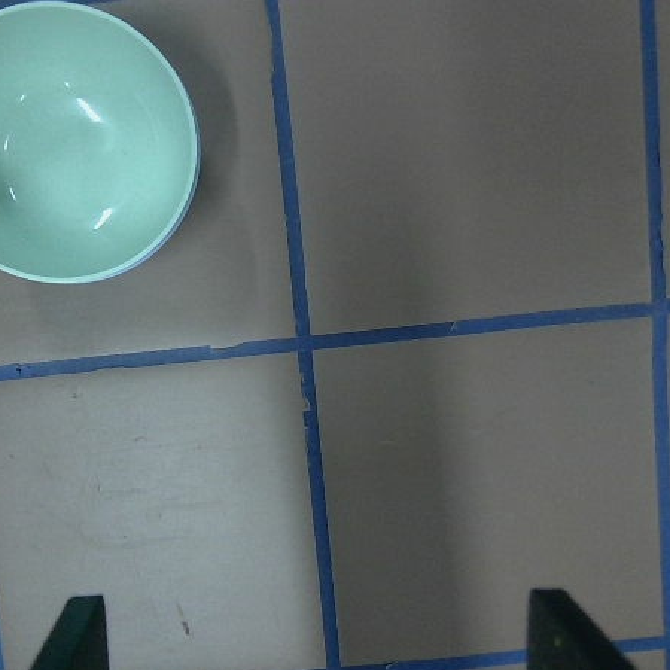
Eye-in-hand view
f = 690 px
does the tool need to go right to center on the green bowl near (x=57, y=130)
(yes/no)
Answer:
no
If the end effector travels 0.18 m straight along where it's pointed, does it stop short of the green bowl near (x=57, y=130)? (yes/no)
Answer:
yes
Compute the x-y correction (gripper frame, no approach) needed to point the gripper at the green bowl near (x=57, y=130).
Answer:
0.145 m to the left, 0.172 m up
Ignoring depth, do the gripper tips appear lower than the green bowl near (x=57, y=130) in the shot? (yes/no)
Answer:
yes
